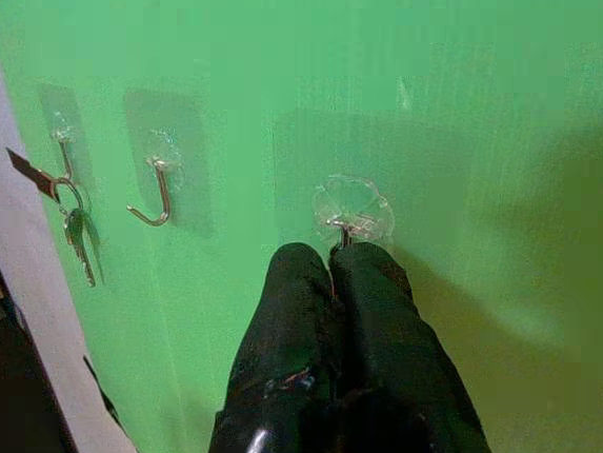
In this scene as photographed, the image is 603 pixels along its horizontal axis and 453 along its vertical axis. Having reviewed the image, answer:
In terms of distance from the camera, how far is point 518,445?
10.3 centimetres

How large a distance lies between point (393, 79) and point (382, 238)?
3.9 cm

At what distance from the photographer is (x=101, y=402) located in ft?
1.404

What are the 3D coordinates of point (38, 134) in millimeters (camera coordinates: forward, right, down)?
(256, -163, -57)

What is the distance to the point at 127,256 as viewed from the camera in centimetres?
22.7

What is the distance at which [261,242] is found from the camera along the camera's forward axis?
0.466 ft

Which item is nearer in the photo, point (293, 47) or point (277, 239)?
point (293, 47)

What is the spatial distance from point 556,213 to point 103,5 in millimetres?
170

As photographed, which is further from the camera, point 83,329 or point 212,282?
point 83,329

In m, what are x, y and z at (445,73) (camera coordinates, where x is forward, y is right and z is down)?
(0.085, 0.029, -0.031)

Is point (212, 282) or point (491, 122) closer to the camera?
point (491, 122)

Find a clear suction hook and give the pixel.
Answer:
(349, 212)

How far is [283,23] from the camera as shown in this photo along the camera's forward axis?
0.107m

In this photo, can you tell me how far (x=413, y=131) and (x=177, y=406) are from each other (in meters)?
0.233

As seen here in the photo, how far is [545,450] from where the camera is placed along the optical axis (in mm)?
98

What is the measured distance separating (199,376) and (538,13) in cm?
20.7

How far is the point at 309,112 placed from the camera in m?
0.111

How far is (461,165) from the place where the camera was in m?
0.089
